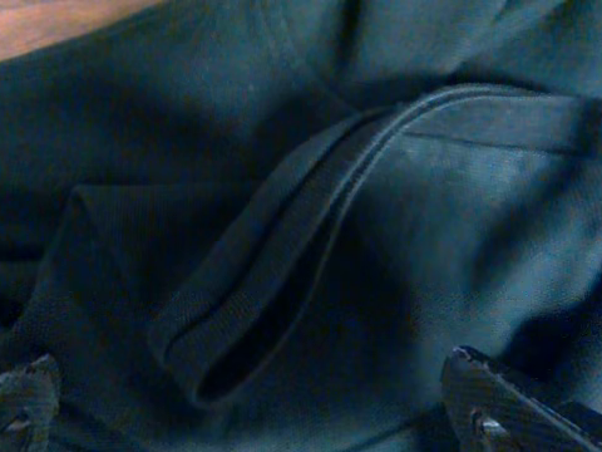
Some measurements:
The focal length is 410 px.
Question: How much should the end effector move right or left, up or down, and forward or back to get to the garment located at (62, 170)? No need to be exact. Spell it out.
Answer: six centimetres left, then three centimetres up, then five centimetres forward

